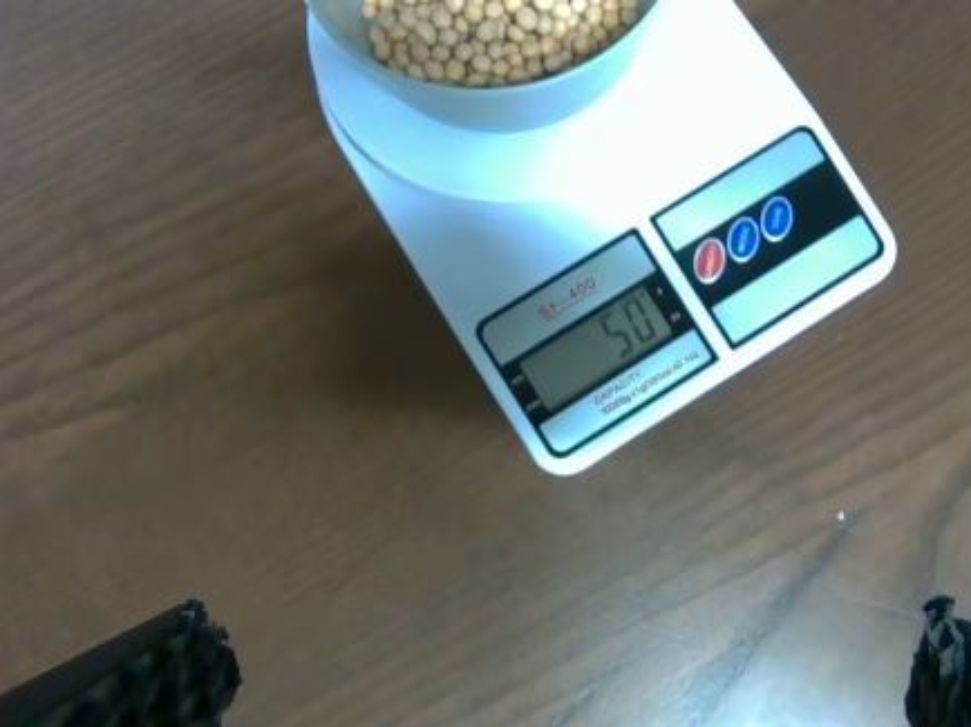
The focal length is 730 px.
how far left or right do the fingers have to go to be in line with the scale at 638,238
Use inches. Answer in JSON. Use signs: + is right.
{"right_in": 1}
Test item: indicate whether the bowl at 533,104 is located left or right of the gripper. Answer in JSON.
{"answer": "left"}
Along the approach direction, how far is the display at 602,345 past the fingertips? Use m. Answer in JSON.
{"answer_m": 0.17}
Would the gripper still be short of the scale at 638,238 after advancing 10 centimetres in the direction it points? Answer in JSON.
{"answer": true}
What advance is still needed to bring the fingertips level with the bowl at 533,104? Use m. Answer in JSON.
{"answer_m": 0.16}
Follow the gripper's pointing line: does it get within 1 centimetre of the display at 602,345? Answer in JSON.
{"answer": false}
